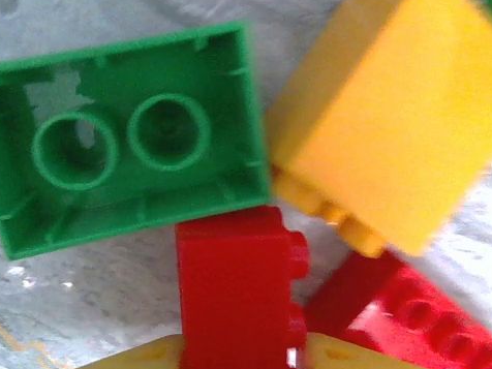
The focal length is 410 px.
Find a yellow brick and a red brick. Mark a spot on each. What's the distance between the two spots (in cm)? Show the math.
Yellow brick: at (398, 152), depth ≈ 6.8 cm
Red brick: at (238, 316), depth ≈ 7.2 cm
Difference in the image plane ≈ 3.9 cm
Depth difference = 7.2 − 6.8 = 0.4 cm
Straight-line distance = √(difference in the image plane² + depth difference²) = √(3.9² + 0.4²) = 3.9 cm
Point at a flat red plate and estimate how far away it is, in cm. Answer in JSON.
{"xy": [429, 342], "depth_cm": 9.6}
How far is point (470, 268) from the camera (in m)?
0.118
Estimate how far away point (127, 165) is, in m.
0.080
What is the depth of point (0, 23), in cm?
7.9
